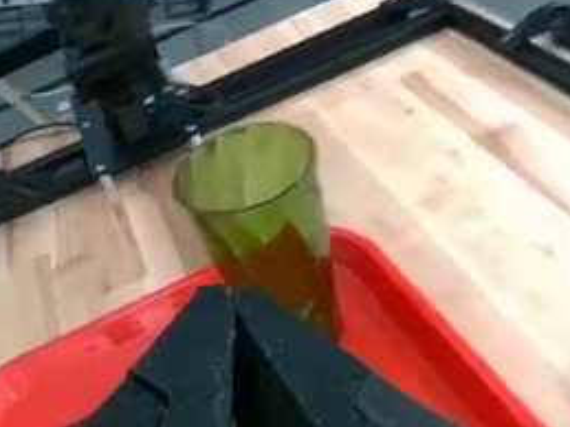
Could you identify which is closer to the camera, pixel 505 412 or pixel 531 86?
pixel 505 412

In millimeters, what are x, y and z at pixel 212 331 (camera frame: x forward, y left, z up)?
(87, 9, -14)

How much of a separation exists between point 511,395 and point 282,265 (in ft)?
0.506

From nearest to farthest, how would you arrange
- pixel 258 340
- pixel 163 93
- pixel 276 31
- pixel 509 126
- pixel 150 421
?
pixel 150 421 < pixel 258 340 < pixel 509 126 < pixel 163 93 < pixel 276 31

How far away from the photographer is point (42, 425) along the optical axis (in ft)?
1.758

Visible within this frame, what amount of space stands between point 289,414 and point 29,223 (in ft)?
2.467

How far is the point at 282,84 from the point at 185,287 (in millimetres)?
326

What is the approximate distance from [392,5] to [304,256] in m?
0.515

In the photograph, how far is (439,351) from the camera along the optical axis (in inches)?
19.66

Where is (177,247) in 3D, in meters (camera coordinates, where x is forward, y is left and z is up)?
(0.665, 0.103, -0.032)

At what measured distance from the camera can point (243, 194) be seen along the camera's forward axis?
1.587 feet

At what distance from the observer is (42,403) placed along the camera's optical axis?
0.552m

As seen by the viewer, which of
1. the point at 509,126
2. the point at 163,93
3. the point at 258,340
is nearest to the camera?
the point at 258,340

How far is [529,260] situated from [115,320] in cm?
32.0

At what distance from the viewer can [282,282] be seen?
46.9 cm

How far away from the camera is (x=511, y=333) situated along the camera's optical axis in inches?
20.16

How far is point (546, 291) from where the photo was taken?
53.3cm

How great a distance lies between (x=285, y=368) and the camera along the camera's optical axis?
0.078m

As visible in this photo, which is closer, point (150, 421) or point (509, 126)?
point (150, 421)

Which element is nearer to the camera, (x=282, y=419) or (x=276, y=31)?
(x=282, y=419)

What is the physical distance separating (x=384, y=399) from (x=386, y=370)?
17.62 inches

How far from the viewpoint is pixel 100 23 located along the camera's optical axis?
0.525 meters

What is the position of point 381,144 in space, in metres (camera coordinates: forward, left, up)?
(0.714, -0.090, 0.068)
